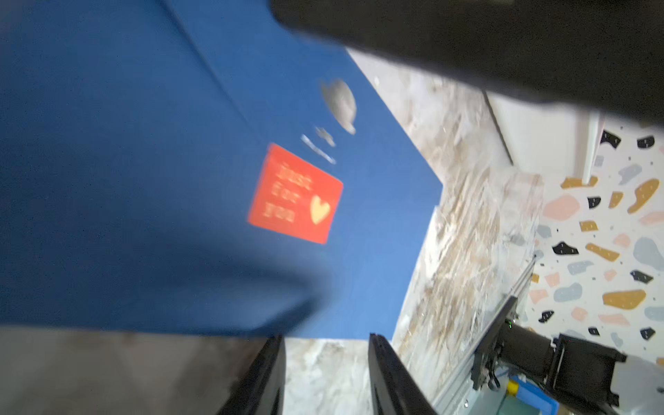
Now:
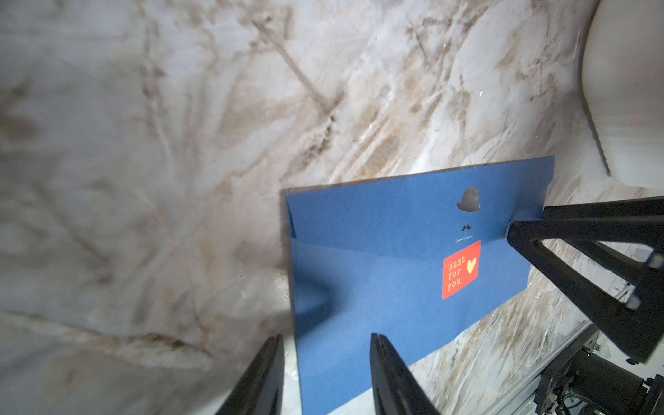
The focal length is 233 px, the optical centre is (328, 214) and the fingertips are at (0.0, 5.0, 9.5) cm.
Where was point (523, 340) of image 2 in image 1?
[455, 329]
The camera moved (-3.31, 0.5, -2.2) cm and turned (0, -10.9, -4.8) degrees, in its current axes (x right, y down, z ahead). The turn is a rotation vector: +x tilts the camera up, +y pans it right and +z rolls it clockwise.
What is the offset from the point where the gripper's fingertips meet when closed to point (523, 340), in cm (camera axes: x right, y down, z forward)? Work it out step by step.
Same point in image 1: (455, 329)
Lens distortion: small
With the camera's turn undone = (455, 329) rotated by (0, 10.9, 4.8) degrees = (508, 358)
Shift in y = 358 - 340 = 18 px
Pixels from centre = 358 - 214 = 144 px
Depth = (focal length * move down - pixels from centre * move ahead) / shift = (233 * 0.5 - 144 * (-2.2)) / 18 = (116.5 - (-316.8)) / 18 = 433.3 / 18 = 24.1 cm
Right of the camera: about 20.3 cm
Down from the camera: about 12.2 cm
Offset = (right, down, depth) - fingertips = (20.3, 12.2, 24.1) - (0.0, 5.0, 9.5) = (20.3, 7.2, 14.6) cm
If I closed now, would that point be between the fingertips? no
